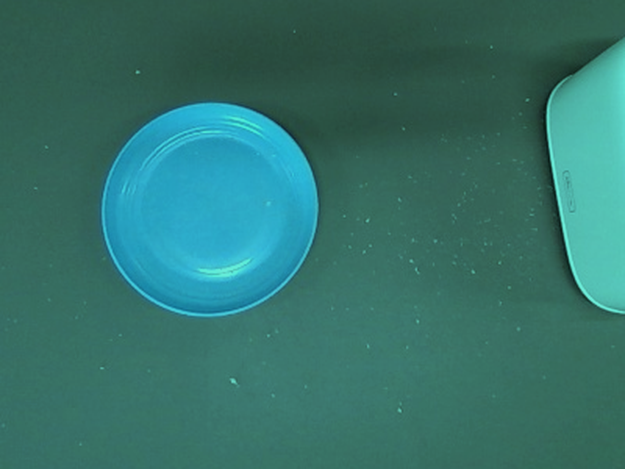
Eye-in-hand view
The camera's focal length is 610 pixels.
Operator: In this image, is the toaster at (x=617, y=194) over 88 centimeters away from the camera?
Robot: no
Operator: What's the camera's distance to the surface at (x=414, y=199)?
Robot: approximately 58.0 centimeters
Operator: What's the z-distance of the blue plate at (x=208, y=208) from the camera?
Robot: approximately 57.6 centimeters
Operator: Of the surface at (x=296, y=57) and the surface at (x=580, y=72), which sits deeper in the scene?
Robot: the surface at (x=296, y=57)
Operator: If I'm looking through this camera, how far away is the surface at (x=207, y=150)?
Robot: approximately 57.9 centimeters
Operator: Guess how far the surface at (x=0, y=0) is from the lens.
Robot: approximately 60.3 centimeters
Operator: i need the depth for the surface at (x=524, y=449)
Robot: approximately 56.2 centimeters
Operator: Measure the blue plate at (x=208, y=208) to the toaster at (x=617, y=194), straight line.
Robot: approximately 35.3 centimeters
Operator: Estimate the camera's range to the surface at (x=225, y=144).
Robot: approximately 58.0 centimeters
